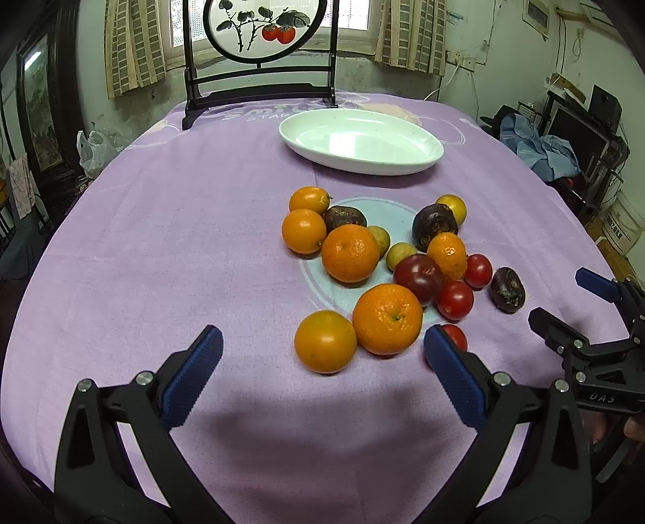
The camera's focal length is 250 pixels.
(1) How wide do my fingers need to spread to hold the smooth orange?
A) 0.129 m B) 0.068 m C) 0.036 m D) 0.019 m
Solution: C
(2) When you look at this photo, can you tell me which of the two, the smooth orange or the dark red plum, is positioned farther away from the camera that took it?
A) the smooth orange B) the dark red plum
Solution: B
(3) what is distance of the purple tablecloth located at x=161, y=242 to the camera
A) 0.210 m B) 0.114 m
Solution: A
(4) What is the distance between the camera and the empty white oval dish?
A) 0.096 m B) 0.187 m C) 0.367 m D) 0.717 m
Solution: C
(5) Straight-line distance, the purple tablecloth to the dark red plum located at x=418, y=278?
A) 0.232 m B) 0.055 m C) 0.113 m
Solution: A
